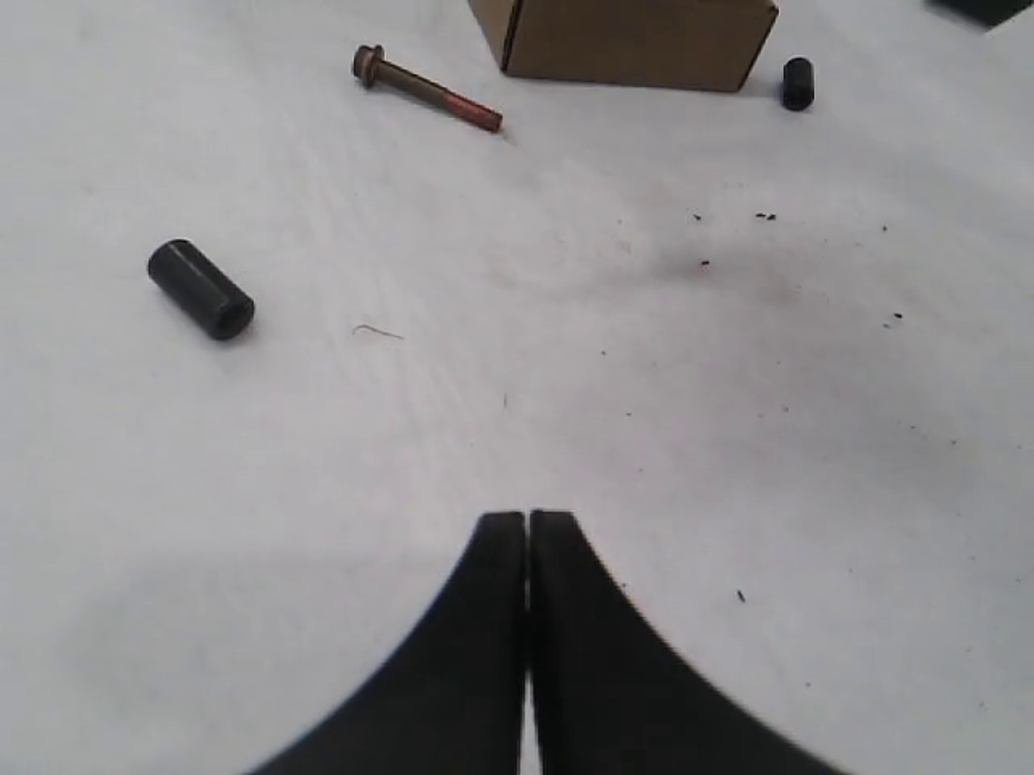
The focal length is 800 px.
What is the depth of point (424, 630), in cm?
8.3
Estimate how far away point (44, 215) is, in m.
0.28
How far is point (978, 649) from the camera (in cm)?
25.5
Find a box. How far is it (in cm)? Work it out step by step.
Pixel: (621, 42)
Opposite edges: (488, 46), (763, 46)
Apparent size = 763 - 488 = 275 px
True size ~ 15.4 cm
Depth = focal length * true size / apparent size = 800 * 15.4 / 275 = 44.8 cm
